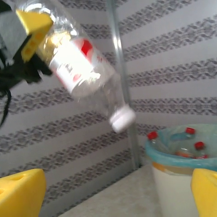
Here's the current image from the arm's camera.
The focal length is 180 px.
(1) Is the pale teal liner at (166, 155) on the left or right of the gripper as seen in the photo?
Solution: Right.
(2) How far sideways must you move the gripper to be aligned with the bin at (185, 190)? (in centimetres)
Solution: Right: 15.9 centimetres.
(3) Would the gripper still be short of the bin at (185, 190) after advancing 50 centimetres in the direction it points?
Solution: No.
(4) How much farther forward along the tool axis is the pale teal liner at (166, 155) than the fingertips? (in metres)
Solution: Approx. 0.263 metres.
